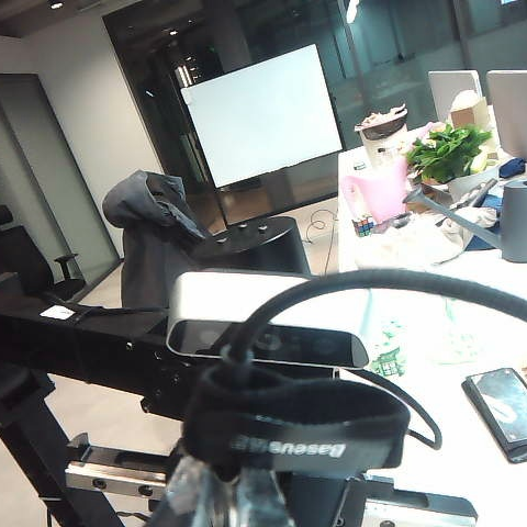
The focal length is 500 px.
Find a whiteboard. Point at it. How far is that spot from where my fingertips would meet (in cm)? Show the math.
Where the fingertips would meet: pixel (226, 456), depth ≈ 9.6 cm
Whiteboard: pixel (262, 118), depth ≈ 433.8 cm
Ahead = object depth - fingertip depth = 433.8 - 9.6 = 424.2 cm
Right of the fingertips ≈ -7.9 cm
Down from the fingertips ≈ -128.6 cm
Total distance = √(ahead² + right² + down²) = √(424.2² + (-7.9)² + (-128.6)²) = 443.3 cm
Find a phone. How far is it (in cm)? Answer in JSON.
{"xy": [522, 425], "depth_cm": 66.7}
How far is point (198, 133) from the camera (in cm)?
443.9
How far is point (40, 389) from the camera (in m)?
0.464
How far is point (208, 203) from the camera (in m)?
5.618
